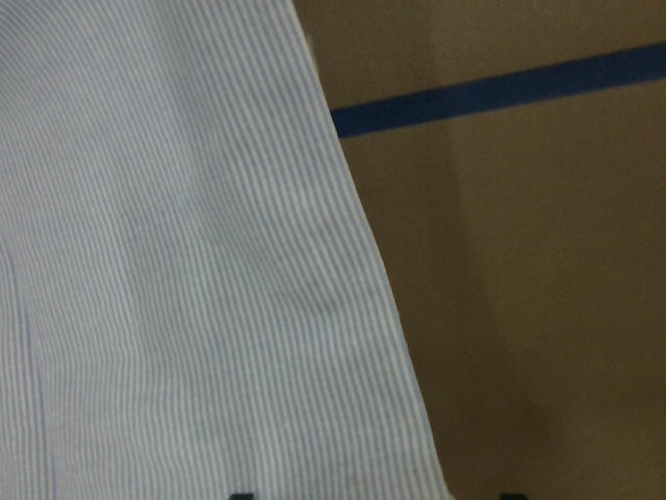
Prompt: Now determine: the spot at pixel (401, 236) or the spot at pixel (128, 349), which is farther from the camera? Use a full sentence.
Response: Looking at the spot at pixel (401, 236) and the spot at pixel (128, 349), the one further back is the spot at pixel (128, 349).

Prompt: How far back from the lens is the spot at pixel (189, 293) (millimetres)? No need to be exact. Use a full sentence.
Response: Seen from the camera, the spot at pixel (189, 293) lies at a depth of 174 mm.

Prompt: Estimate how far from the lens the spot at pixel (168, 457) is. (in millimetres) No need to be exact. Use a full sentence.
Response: The estimated depth of the spot at pixel (168, 457) from the camera is 181 mm.

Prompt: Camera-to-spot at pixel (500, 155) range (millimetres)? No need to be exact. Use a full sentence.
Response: The z-distance from the camera to the spot at pixel (500, 155) is 149 mm.

